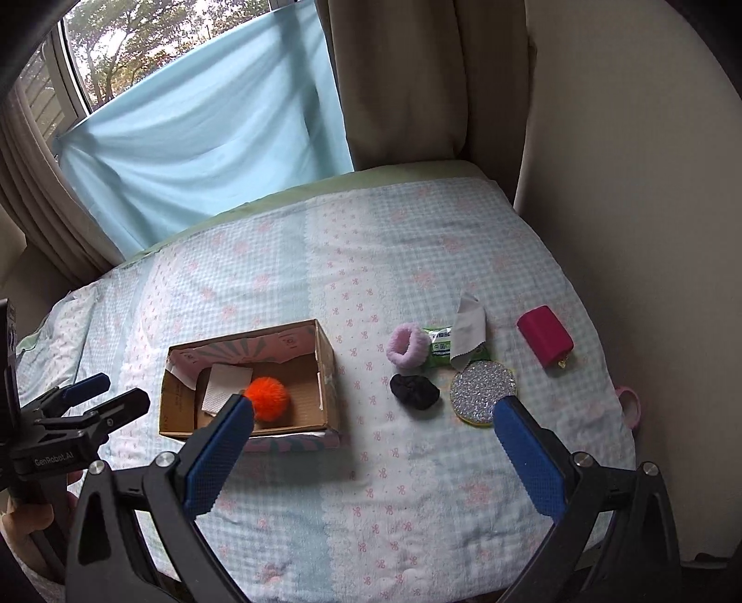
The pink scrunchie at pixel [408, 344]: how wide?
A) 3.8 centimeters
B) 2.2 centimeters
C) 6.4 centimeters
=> C
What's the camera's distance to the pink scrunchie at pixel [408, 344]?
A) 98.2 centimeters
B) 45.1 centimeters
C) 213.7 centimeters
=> B
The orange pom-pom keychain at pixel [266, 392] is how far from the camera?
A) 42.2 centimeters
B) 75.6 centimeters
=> A
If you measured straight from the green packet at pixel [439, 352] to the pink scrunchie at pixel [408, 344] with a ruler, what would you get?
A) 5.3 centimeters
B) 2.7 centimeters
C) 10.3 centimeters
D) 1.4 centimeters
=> A
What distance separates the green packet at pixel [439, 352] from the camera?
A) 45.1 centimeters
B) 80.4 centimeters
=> A
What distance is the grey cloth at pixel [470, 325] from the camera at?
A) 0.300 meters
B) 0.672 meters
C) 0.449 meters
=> C
